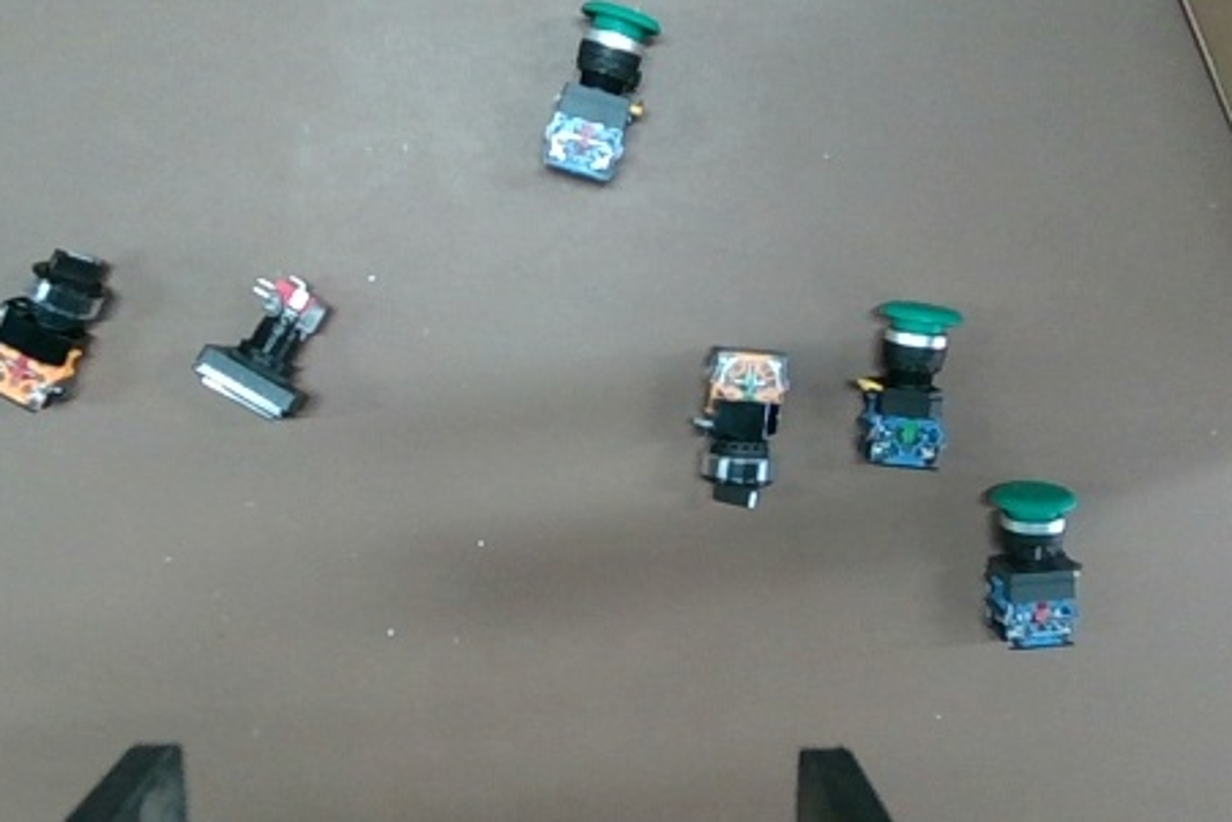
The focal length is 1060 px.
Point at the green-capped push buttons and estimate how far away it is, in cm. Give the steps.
Location: (916, 389)
Endpoints: (893, 465), (914, 305)
Apparent size = √((914 − 893)² + (465 − 305)²) = 161 px
True size ≈ 7.7 cm
Depth = focal length × true size / apparent size = 1060 × 7.7 / 161 = 50.7 cm
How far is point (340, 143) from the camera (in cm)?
51.5
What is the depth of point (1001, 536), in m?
0.54
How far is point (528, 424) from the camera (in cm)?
53.3
